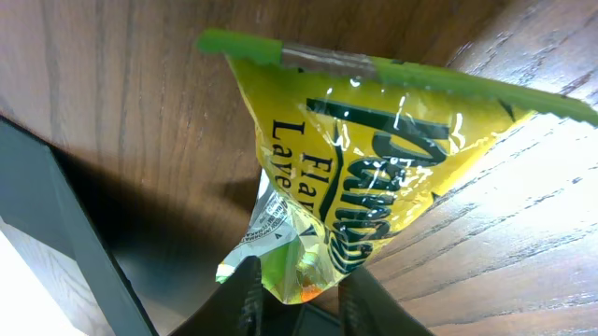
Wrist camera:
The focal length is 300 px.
**Question:** I'd like the distance from the camera to point [277, 208]. In inches, please.
**Answer:** 4.2 in, roughly.

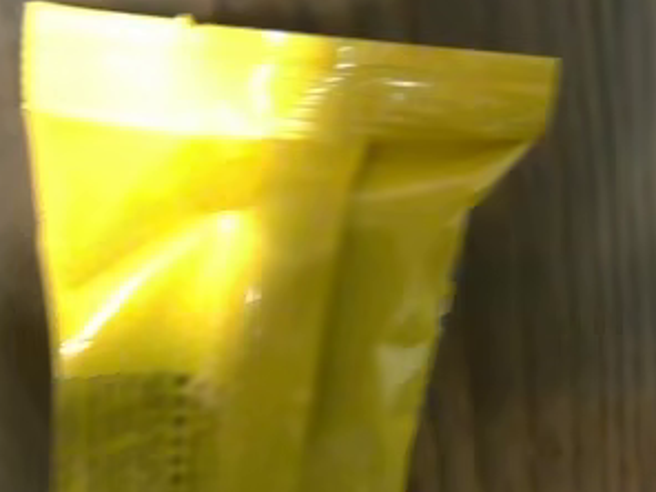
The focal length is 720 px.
**Question:** I'd like the distance from the camera to point [475, 351]. In inches, please.
**Answer:** 5.6 in, roughly.

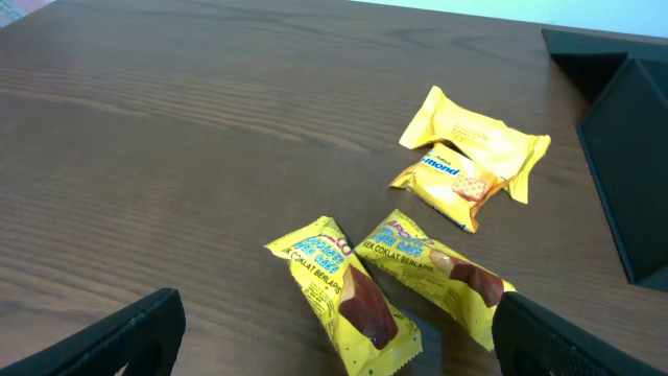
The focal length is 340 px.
**Question:** I'd like the distance from the camera to point [527, 254]. In inches, please.
**Answer:** 9.8 in, roughly.

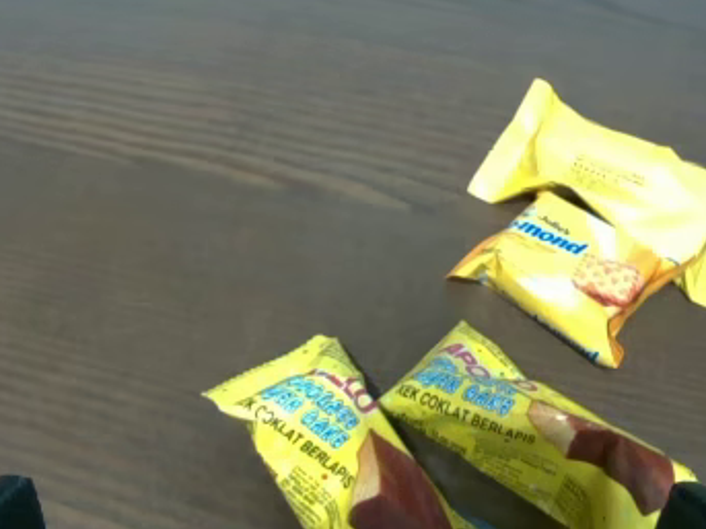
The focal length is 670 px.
**Question:** I'd like the distance from the camera to point [17, 81]. In inches, please.
**Answer:** 14.8 in, roughly.

